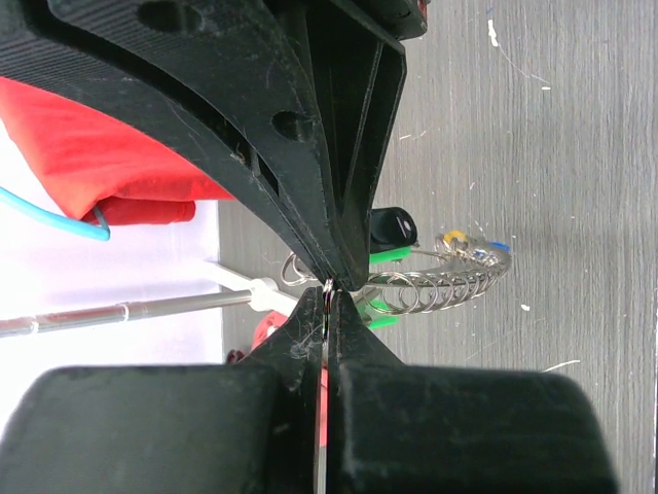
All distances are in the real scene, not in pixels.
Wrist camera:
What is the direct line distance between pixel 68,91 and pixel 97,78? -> Approx. 0.8 centimetres
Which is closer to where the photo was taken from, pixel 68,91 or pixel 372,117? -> Pixel 68,91
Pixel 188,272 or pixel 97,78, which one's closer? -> Pixel 97,78
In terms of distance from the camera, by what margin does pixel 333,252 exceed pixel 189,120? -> Approx. 4.0 centimetres
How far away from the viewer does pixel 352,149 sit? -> Approx. 11.3 centimetres
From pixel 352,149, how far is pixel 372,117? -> Approx. 2.3 centimetres
